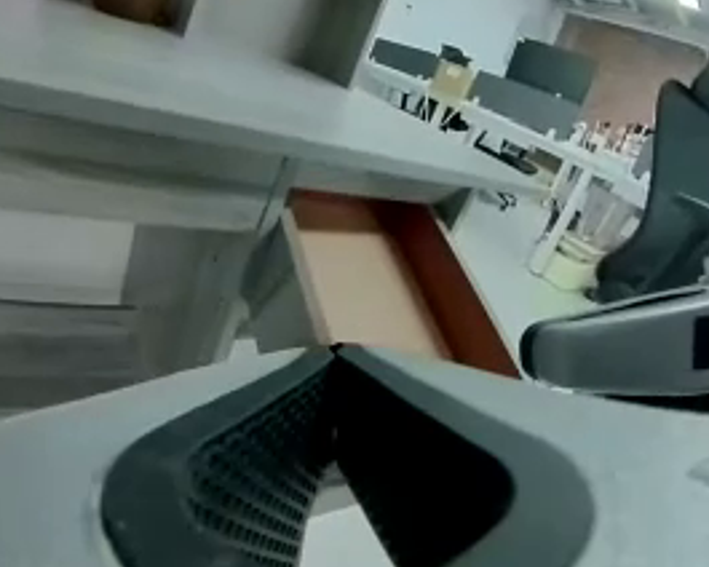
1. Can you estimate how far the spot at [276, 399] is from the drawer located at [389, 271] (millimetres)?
The vector from the drawer located at [389, 271] to the spot at [276, 399] has a length of 324 millimetres.
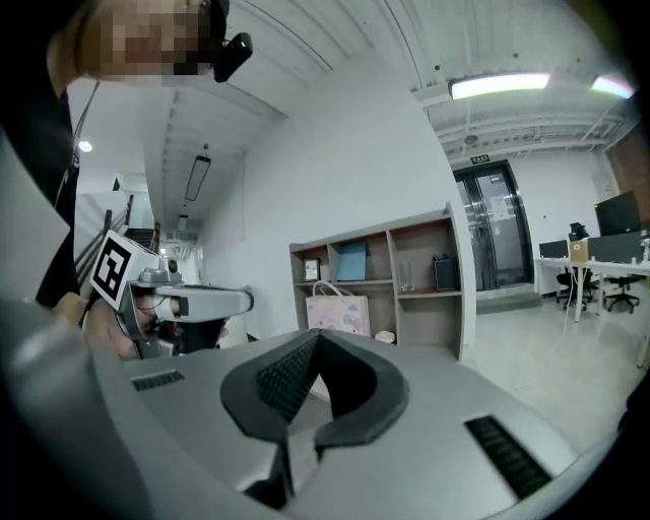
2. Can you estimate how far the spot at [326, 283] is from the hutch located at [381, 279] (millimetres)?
The vector from the hutch located at [381, 279] to the spot at [326, 283] has a length of 275 millimetres.
